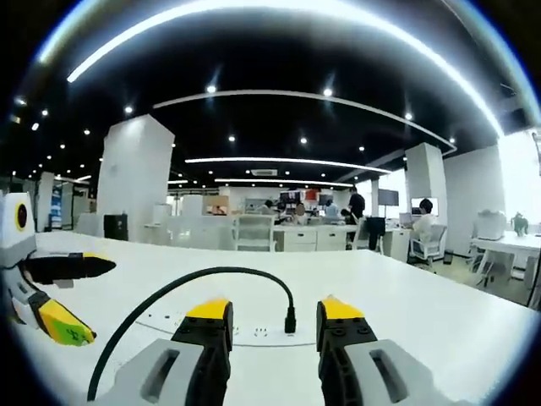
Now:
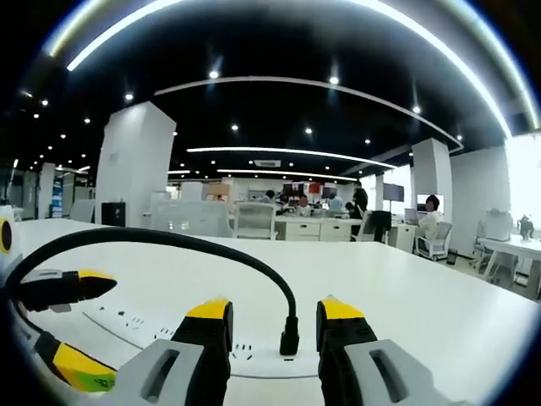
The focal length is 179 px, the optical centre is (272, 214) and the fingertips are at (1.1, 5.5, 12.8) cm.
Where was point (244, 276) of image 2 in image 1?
[245, 278]
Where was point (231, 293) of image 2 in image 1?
[231, 292]
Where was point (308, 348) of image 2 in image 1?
[307, 328]
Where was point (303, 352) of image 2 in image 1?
[301, 331]
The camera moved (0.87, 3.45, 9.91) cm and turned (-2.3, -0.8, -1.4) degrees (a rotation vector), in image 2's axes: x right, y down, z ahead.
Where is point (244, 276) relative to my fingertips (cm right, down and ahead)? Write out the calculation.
In image 1: (245, 278)
Lens distortion: small
Corrected for the turn = (245, 278) rotated by (2.3, 0.8, 1.4) degrees = (246, 269)
Shift in y = 269 - 276 = -7 px, too small to triangulate
Depth by eye ≈ 33.9 cm
Right of the camera ≈ -5.6 cm
Down from the camera ≈ 12.2 cm
Offset = (right, down, depth) - fingertips = (-5.6, 12.2, 33.9) - (1.1, 5.5, 12.8) = (-6.7, 6.7, 21.1) cm
Is that point where the fingertips would close? no
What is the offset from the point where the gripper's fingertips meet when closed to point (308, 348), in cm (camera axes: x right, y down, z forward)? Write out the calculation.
In image 1: (307, 328)
Lens distortion: too large to triangulate
Depth by eye ≈ 14.1 cm
Right of the camera ≈ 3.6 cm
Down from the camera ≈ 13.4 cm
Offset = (right, down, depth) - fingertips = (3.6, 13.4, 14.1) - (1.1, 5.5, 12.8) = (2.5, 7.9, 1.3) cm
Is that point where the fingertips would close? no
